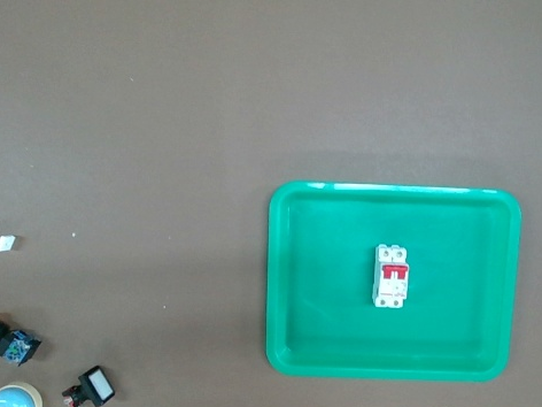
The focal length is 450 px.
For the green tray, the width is 0.333 metres.
